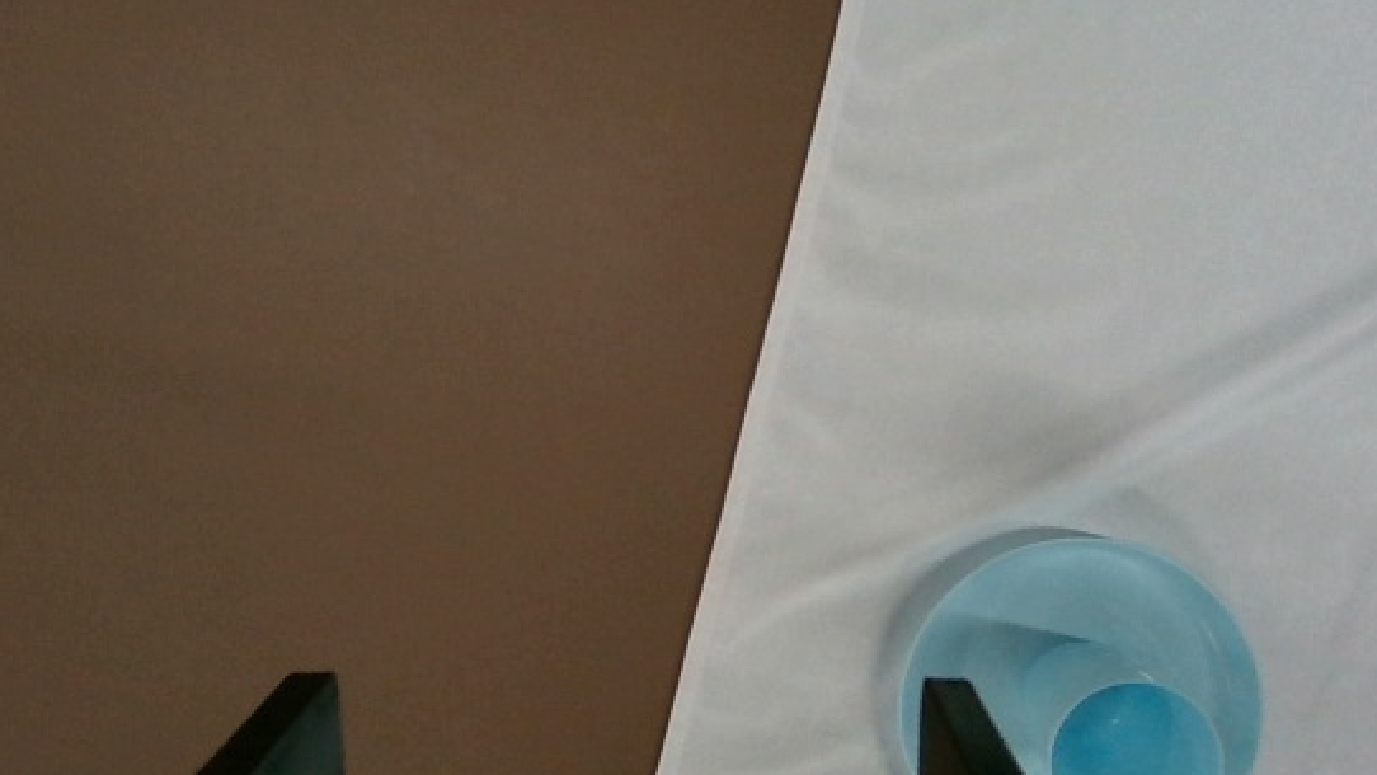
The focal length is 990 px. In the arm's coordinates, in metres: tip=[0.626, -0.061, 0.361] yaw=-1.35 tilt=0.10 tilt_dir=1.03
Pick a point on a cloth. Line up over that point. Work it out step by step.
Cloth: at (1136, 273)
Where the gripper would land: (723, 464)
Error right in the picture ≈ 0.217 m
Error up in the picture ≈ 0.098 m
Picture right, in the arm's axes = (cos(yaw), sin(yaw)) = (cos(-1.35), sin(-1.35)) = (0.219, -0.976)
Picture up, in the arm's axes = (-sin(yaw), cos(yaw)) = (0.976, 0.219)
Move = error right × picture right + error up × picture up = 0.217 × (0.219, -0.976) + 0.098 × (0.976, 0.219) = (0.143, -0.190) m
Target = tip + move = (0.626, -0.061) + (0.143, -0.190) = (0.769, -0.251) m
Length of the move = √(0.143² + (-0.190)²) = 0.238 m
Lined up already (within 0.02 m)? 0.238 ≥ 0.02, so no
